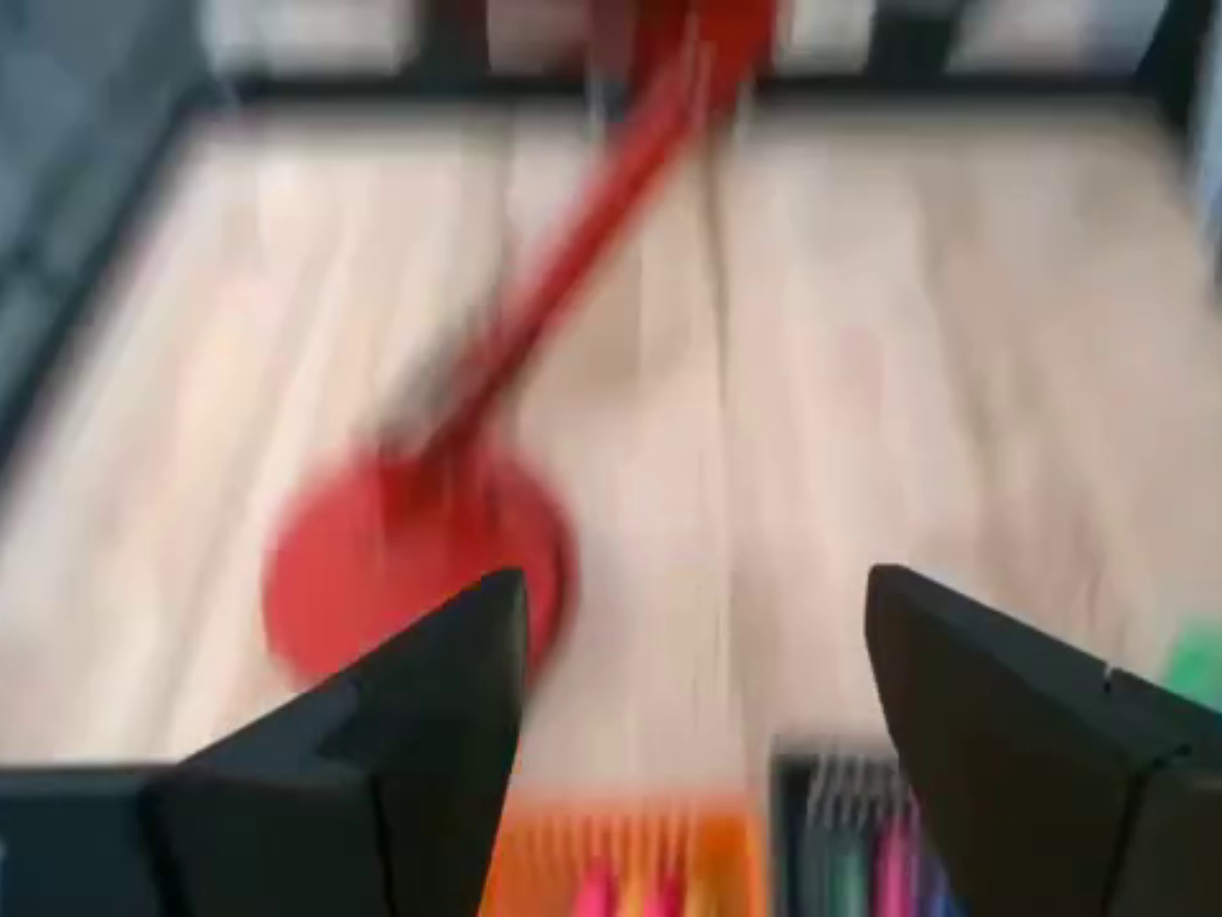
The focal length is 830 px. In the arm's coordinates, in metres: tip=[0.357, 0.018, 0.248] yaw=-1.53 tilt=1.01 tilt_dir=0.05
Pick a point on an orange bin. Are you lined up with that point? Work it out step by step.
Orange bin: pixel (688, 839)
Spot straight below the gripper: below the image
Offset right in the image ~ 0.005 m
Offset up in the image ~ 0.030 m
Image right, in the arm's axes = (cos(yaw), sin(yaw)) = (cos(-1.53), sin(-1.53)) = (0.041, -0.999)
Image up, in the arm's axes = (-sin(yaw), cos(yaw)) = (0.999, 0.041)
Move = offset right * image right + offset up * image up = 0.005 * (0.041, -0.999) + 0.030 * (0.999, 0.041) = (0.030, -0.004) m
Goal = tip + move = (0.357, 0.018) + (0.030, -0.004) = (0.387, 0.014) m
Distance to move = sqrt(0.030**2 + (-0.004)**2) = 0.030 m
Lined up (within 0.02 m)? 0.030 >= 0.02, so no
